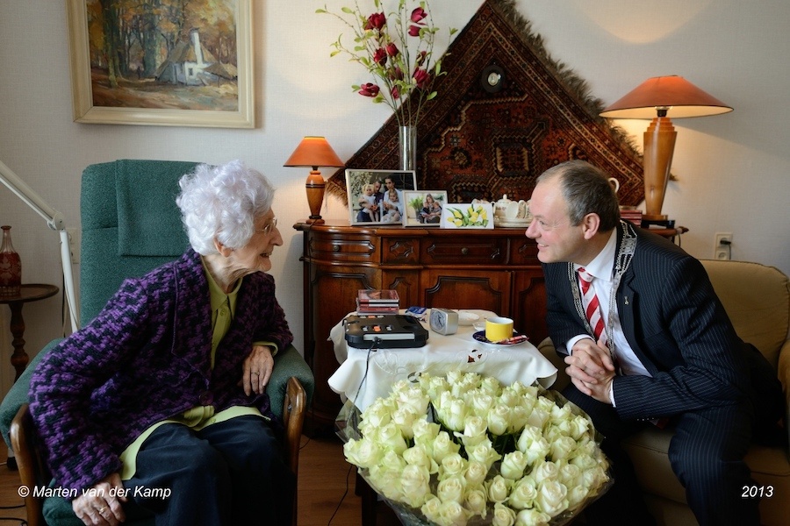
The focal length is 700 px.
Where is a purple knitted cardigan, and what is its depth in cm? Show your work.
Position in the image: (146, 366)
Opposite edges: (43, 437), (272, 279)
Apparent size = √((272 - 43)² + (437 - 279)²) = 278 px
True size ≈ 63.1 cm
Depth = focal length × true size / apparent size = 700 × 63.1 / 278 = 158.9 cm
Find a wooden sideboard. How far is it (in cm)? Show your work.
Position in the image: (415, 282)
Opposite edges: (305, 302), (538, 261)
Apparent size = √((538 - 305)² + (302 - 261)²) = 237 px
True size ≈ 81.4 cm
Depth = focal length × true size / apparent size = 700 × 81.4 / 237 = 240.4 cm
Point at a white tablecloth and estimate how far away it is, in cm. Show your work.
Position in the image: (433, 360)
Opposite edges: (329, 378), (550, 362)
Apparent size = √((550 - 329)² + (378 - 362)²) = 222 px
True size ≈ 54.1 cm
Depth = focal length × true size / apparent size = 700 × 54.1 / 222 = 170.6 cm
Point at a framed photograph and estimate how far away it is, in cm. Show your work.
Position in the image: (377, 195)
Opposite edges: (348, 202), (416, 187)
Apparent size = √((416 - 348)² + (202 - 187)²) = 70 px
True size ≈ 24.1 cm
Depth = focal length × true size / apparent size = 700 × 24.1 / 70 = 241.0 cm
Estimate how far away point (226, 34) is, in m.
2.541
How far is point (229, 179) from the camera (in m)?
1.671
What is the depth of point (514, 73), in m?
2.720
